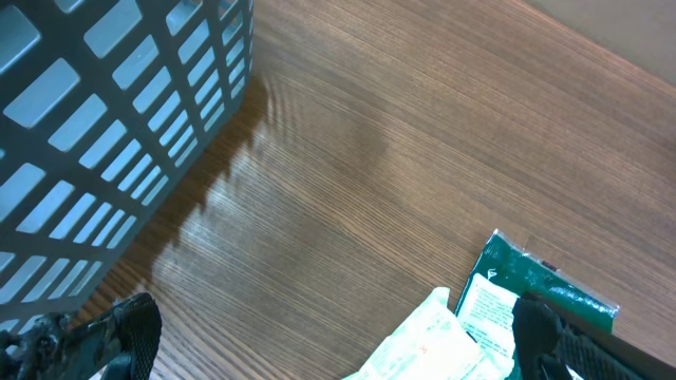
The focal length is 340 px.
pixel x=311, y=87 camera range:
36 cm
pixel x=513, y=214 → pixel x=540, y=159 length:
7 cm
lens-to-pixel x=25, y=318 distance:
20 cm
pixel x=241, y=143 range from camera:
33 cm
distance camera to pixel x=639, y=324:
32 cm
